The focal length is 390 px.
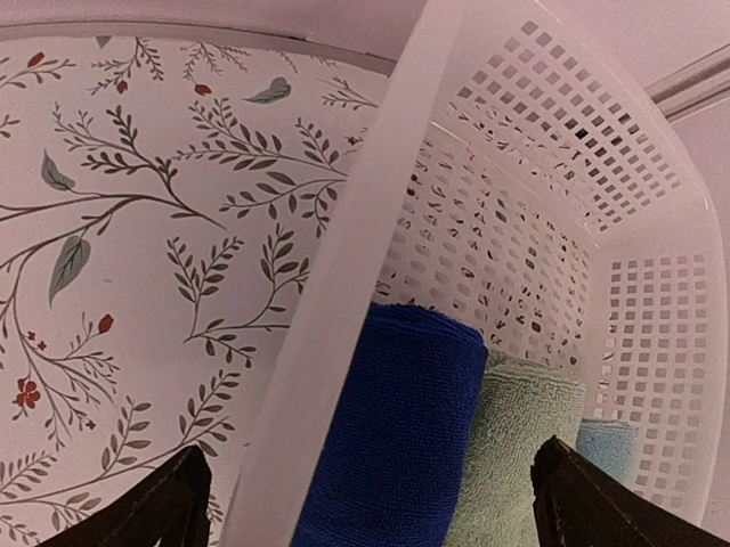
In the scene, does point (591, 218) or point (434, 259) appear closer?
point (434, 259)

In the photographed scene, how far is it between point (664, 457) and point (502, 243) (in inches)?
7.34

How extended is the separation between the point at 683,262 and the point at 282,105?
12.09 inches

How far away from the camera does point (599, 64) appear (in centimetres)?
16.2

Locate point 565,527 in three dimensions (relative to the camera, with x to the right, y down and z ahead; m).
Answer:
(0.049, 0.064, 0.074)

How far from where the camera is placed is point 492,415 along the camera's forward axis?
149 millimetres

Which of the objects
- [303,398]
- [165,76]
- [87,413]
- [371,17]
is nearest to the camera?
[303,398]

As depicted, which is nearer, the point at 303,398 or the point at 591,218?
the point at 303,398

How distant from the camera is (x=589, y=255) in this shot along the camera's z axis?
0.279 m

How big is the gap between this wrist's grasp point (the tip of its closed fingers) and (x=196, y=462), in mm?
47

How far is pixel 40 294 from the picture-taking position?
12.7 centimetres

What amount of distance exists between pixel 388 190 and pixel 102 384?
14.2 cm

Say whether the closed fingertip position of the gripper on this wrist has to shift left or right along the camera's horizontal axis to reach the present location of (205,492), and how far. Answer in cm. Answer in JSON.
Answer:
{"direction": "left", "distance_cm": 4.6}

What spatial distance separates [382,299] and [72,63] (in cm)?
21.2

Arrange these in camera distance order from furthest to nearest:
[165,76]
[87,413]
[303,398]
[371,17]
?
[371,17] > [165,76] > [87,413] > [303,398]

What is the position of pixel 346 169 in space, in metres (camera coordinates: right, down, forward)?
(-0.011, -0.054, 0.202)

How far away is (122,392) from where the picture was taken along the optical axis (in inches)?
5.38

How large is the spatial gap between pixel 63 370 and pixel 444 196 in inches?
8.61

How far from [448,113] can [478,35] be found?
5.9 centimetres

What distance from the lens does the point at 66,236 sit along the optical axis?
136mm

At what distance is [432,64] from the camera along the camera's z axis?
0.101 metres

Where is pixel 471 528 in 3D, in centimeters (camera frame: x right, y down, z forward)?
(4.5, 11.1, 13.9)

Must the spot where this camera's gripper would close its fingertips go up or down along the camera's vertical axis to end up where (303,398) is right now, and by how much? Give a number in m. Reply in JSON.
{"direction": "up", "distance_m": 0.028}

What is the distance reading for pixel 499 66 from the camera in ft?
0.605

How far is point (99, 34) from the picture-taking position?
152mm

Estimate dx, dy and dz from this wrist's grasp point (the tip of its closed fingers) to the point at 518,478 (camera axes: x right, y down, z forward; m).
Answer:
(0.064, 0.038, 0.051)

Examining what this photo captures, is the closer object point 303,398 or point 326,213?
point 303,398
